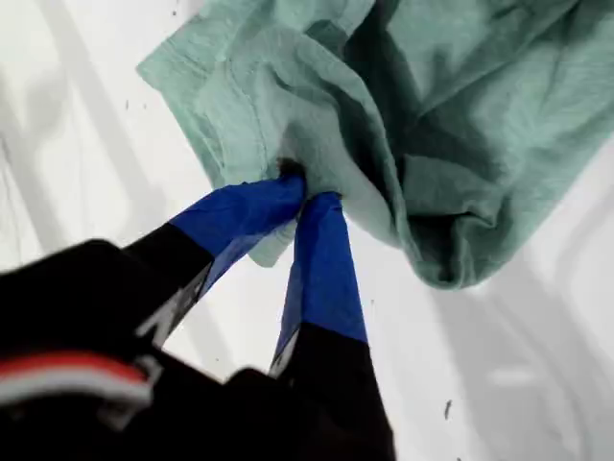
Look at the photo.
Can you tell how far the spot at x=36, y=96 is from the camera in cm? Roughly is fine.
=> From where the picture was taken, the spot at x=36, y=96 is about 48 cm away.
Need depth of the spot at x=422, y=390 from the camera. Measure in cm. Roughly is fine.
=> The z-distance from the camera to the spot at x=422, y=390 is 28 cm.
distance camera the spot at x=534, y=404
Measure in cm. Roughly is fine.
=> The z-distance from the camera to the spot at x=534, y=404 is 24 cm.
